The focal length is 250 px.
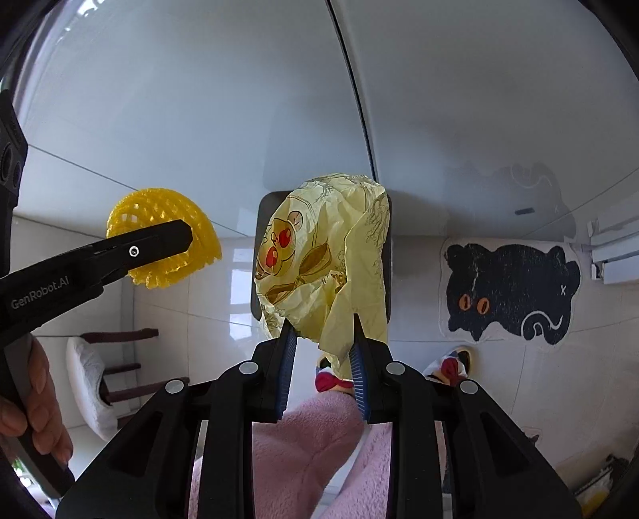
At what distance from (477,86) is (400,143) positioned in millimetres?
104

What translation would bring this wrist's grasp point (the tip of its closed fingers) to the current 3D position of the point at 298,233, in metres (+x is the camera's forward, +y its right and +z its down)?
(0.001, -0.012, -0.052)

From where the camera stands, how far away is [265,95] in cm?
15.6

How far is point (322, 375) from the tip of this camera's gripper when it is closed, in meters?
0.560

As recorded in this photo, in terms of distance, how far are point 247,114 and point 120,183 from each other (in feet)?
0.961

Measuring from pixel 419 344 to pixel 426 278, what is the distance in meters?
0.185

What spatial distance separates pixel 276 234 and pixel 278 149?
149 mm

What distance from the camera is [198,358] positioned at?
0.821 metres

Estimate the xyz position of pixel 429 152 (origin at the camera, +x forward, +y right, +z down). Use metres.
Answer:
(0.221, 0.116, -0.116)

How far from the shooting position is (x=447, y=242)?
0.622 metres

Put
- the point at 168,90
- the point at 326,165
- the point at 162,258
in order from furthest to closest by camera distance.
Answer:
the point at 326,165 > the point at 168,90 > the point at 162,258

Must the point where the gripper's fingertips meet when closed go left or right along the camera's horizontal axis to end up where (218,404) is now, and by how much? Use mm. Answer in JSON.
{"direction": "left", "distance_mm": 29}

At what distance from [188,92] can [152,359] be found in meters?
1.200

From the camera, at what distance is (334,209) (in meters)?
0.127

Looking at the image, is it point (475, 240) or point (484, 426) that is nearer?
point (484, 426)

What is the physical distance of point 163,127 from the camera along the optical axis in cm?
17.8

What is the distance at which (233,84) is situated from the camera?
0.139 m

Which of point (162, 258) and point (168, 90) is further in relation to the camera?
point (168, 90)

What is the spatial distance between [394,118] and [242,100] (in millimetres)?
127

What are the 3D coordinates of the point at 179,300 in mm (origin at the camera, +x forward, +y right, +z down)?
(877, -569, 154)

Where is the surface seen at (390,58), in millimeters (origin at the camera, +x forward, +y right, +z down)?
(113, 46, -131)

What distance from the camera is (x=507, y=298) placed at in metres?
0.549

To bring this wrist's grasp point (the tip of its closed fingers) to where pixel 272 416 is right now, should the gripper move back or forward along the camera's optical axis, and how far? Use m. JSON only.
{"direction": "back", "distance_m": 0.069}

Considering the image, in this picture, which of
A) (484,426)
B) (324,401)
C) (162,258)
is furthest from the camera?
(324,401)

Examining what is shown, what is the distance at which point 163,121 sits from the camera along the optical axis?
0.557 feet

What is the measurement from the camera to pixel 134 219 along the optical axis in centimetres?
10.9

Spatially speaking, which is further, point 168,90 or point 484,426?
point 168,90
